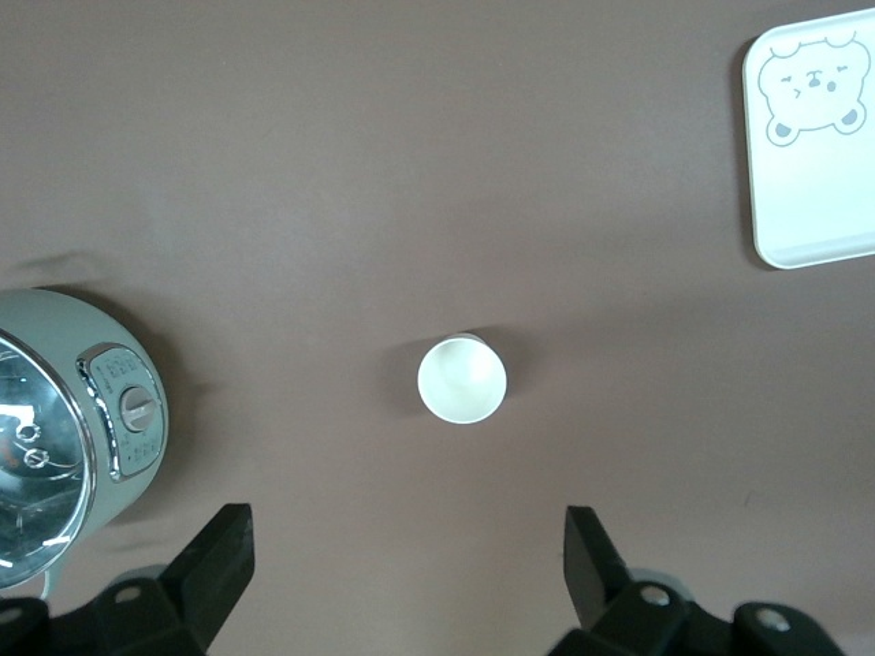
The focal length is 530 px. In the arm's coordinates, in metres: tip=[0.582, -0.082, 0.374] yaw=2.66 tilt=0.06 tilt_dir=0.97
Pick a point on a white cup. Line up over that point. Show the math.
White cup: at (462, 376)
Where the gripper would land: (434, 340)
Error right in the image ≈ 0.027 m
Error up in the image ≈ -0.037 m
Image right, in the arm's axes = (cos(yaw), sin(yaw)) = (cos(2.66), sin(2.66)) = (-0.886, 0.463)
Image up, in the arm's axes = (-sin(yaw), cos(yaw)) = (-0.463, -0.886)
Move = error right × image right + error up × image up = 0.027 × (-0.886, 0.463) + (-0.037) × (-0.463, -0.886) = (-0.007, 0.045) m
Target = tip + move = (0.582, -0.082) + (-0.007, 0.045) = (0.575, -0.037) m
Distance to move = √((-0.007)² + 0.045²) = 0.046 m
Lined up before moving (within 0.02 m)? 0.046 ≥ 0.02, so no
